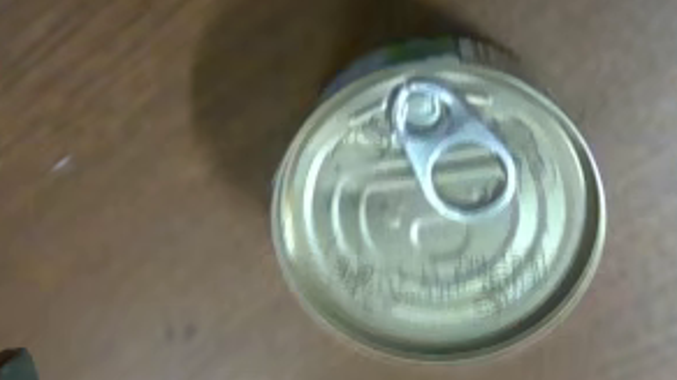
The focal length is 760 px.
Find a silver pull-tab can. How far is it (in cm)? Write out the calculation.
Position in the image: (439, 207)
Edge pixels: (325, 96), (546, 327)
Span in pixels = √((546 − 325)² + (327 − 96)²) = 320 px
Real span ≈ 7.7 cm
Depth = focal length × real span ÷ span in pixels = 760 × 7.7 ÷ 320 = 18.3 cm
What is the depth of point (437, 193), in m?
0.173
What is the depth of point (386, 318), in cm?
18.1
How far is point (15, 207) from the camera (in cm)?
21.0
